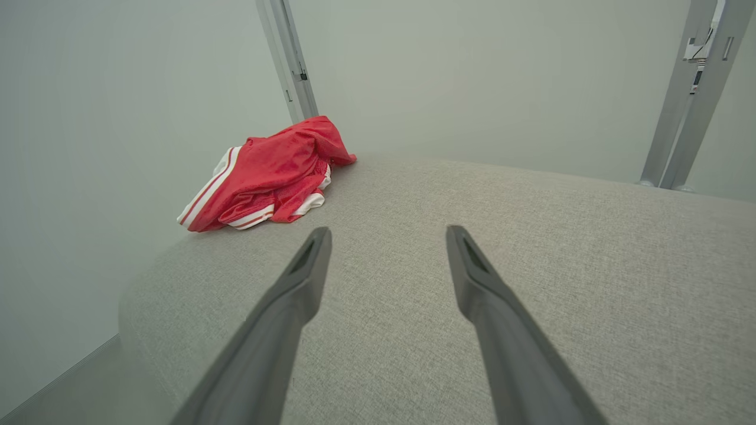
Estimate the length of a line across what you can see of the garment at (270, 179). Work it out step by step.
Physical span ≈ 26.1 cm
Edge pixels: (185, 207), (349, 154)
Apparent span = √((349 − 185)² + (207 − 154)²) = 172 px
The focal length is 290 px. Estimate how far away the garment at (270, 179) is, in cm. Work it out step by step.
Distance = focal length × physical span ÷ apparent span = 290 × 26.1 ÷ 172 = 44.0 cm
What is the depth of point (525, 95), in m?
0.63
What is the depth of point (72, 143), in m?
0.56
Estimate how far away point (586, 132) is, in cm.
59.9
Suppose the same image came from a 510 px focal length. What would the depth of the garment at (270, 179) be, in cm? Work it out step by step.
Distance = focal length × physical span ÷ apparent span = 510 × 26.1 ÷ 172 = 77.4 cm
